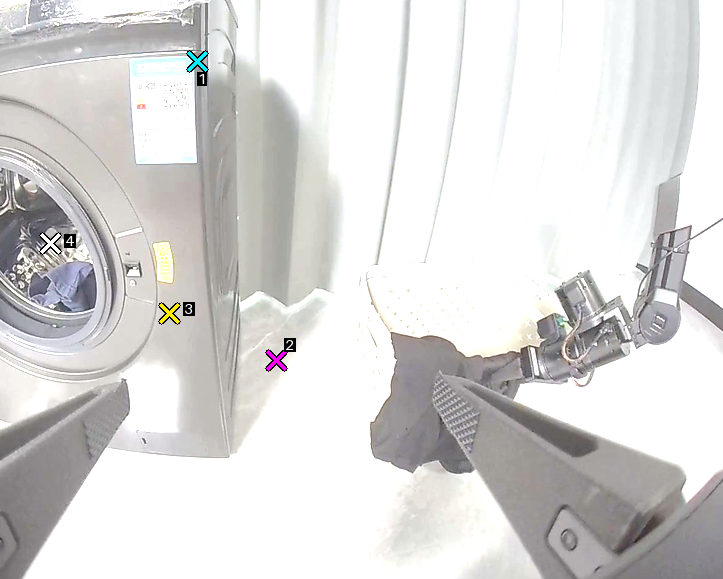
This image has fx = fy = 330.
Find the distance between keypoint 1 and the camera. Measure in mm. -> Around 228 mm
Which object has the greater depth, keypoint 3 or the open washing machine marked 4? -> The open washing machine marked 4
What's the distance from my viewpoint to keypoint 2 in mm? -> Around 884 mm
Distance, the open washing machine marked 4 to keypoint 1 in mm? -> Around 675 mm
